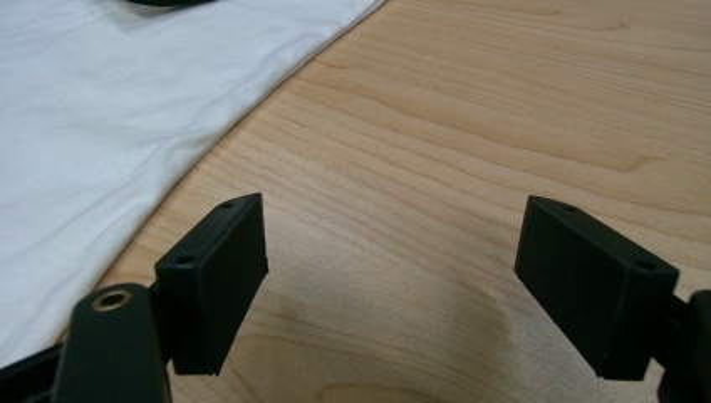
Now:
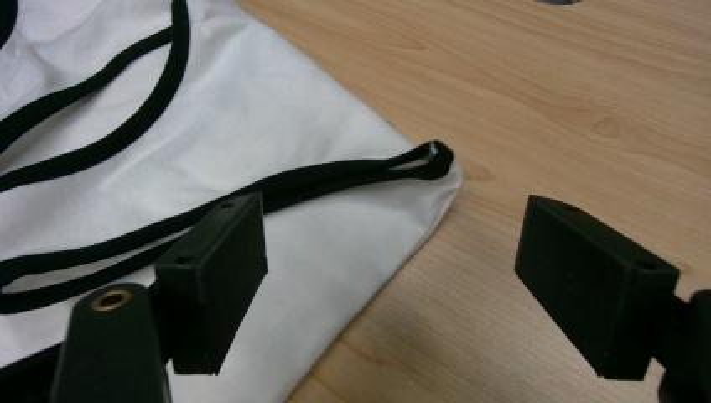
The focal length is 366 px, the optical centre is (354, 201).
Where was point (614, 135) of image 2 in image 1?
out of view
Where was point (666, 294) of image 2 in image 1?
on the gripper
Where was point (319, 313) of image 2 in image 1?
[298, 46]
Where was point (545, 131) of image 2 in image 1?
out of view
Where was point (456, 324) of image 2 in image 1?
[399, 47]
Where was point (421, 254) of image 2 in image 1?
[370, 20]
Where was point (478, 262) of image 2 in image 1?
[412, 20]
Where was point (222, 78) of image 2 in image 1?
out of view
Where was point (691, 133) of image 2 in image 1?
out of view
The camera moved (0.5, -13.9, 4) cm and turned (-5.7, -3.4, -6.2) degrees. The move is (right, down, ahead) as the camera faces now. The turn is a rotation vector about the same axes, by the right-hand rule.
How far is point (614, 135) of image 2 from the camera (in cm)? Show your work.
In image 1: out of view, so can't triangulate
Estimated depth ≈ 17.8 cm
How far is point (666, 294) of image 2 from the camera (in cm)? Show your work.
In image 1: it moves with the camera, so can't triangulate
Estimated depth ≈ 6.4 cm
